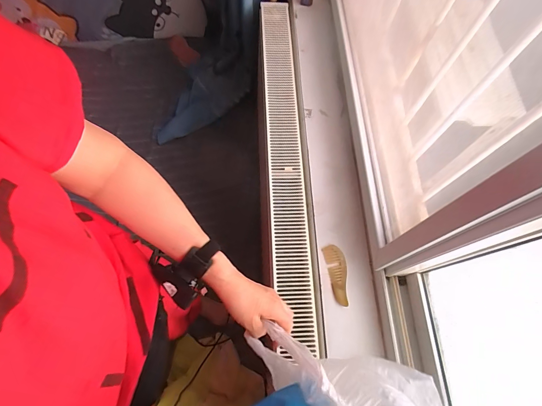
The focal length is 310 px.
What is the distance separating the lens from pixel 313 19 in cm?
100.4

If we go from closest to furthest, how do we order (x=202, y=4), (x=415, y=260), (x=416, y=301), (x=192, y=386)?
1. (x=415, y=260)
2. (x=416, y=301)
3. (x=192, y=386)
4. (x=202, y=4)

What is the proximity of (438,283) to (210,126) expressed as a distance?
3.766 ft

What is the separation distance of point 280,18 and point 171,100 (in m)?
0.722

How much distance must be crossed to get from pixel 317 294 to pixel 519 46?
589 mm

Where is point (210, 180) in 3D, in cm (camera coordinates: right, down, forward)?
(-27.6, -10.2, 140.6)

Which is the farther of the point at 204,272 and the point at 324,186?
the point at 324,186

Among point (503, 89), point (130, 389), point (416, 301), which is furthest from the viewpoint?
point (503, 89)

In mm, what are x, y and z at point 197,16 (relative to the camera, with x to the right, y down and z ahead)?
(-340, -865, 1415)

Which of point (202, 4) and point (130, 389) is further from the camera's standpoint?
point (202, 4)

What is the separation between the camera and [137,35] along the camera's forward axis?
5.005ft

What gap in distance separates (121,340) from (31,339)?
0.475 ft

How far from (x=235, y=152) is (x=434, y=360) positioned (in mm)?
1100

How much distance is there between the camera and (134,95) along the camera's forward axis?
1533mm

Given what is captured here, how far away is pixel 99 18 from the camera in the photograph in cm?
145.3

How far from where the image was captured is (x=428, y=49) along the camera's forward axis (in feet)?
2.546

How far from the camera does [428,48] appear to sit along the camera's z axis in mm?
772

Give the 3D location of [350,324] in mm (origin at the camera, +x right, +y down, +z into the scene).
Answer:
(177, 272, 682)

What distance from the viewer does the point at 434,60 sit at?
0.748 meters

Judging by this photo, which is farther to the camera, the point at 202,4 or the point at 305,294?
the point at 202,4

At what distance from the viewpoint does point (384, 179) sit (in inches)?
27.85

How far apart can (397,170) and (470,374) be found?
0.413 metres

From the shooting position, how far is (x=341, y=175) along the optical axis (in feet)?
2.739
